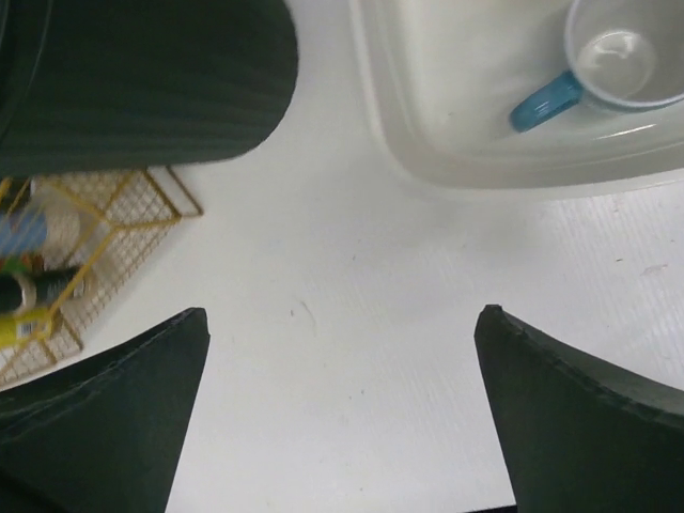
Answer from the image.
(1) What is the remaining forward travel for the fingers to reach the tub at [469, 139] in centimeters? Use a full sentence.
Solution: Measured along the approach axis, the fingertips are short of the tub at [469, 139] by 23 cm.
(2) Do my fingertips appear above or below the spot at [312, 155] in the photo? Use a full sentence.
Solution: In the photo, the fingertips are below the spot at [312, 155].
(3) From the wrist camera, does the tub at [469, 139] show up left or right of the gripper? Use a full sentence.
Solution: Horizontally, the tub at [469, 139] is offset from the gripper to the right.
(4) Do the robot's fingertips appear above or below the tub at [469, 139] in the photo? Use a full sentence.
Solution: The robot's fingertips appear below the tub at [469, 139] in the photo.
